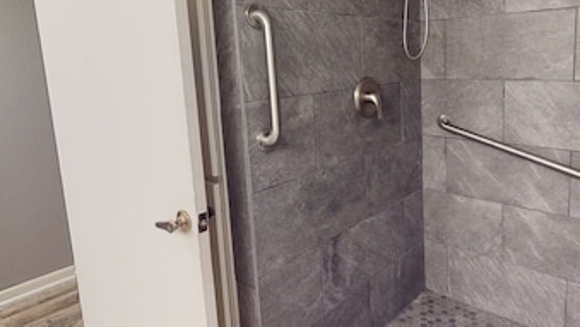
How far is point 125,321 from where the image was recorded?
5.35ft

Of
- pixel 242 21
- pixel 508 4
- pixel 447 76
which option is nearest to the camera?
pixel 242 21

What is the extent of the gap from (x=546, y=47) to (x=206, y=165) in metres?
1.35

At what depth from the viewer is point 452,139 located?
1.76 metres

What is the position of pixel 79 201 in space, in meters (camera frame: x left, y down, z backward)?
(0.73, 0.12, -1.66)

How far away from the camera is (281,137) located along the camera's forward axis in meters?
1.30

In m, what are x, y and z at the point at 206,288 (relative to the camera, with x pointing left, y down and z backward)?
(0.21, 0.34, -1.23)

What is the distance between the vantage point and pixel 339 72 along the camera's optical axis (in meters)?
1.43

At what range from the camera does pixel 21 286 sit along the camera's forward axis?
109 inches

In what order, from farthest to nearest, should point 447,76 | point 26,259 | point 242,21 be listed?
point 26,259 > point 447,76 > point 242,21

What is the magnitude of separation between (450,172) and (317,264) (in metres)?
0.81

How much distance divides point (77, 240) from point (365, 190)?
113 cm

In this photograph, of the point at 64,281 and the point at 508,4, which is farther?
the point at 64,281

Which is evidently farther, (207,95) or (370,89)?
(370,89)

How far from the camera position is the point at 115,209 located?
147 centimetres

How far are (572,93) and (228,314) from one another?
151 centimetres

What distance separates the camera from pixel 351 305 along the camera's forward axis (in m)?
1.67

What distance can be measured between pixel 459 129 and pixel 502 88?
0.92ft

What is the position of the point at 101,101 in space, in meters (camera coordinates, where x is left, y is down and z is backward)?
(0.56, -0.21, -1.37)

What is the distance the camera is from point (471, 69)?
5.24 feet

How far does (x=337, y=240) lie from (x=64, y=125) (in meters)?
1.08

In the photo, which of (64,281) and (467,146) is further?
(64,281)

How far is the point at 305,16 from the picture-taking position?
1.29m
